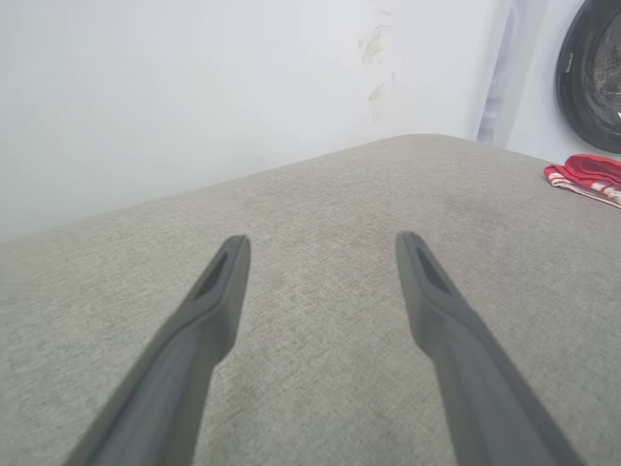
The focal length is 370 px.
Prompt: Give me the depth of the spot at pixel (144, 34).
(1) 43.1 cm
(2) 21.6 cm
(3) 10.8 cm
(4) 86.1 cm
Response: 1

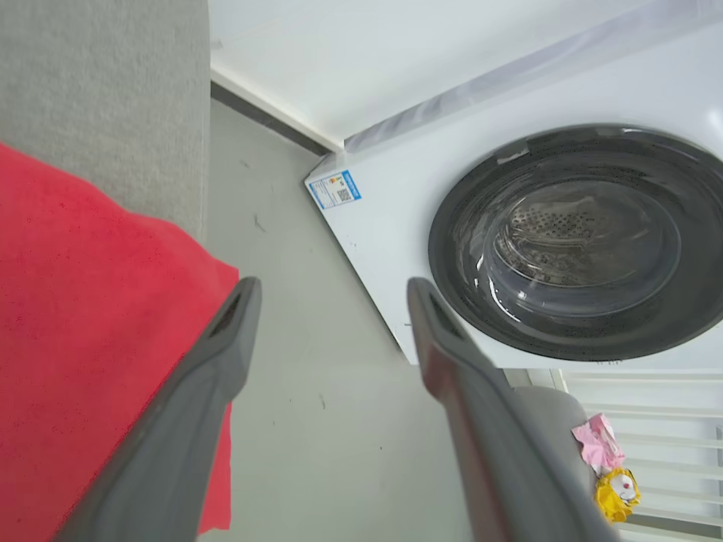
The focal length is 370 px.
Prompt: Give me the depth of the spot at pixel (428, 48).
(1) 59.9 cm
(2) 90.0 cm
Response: 1

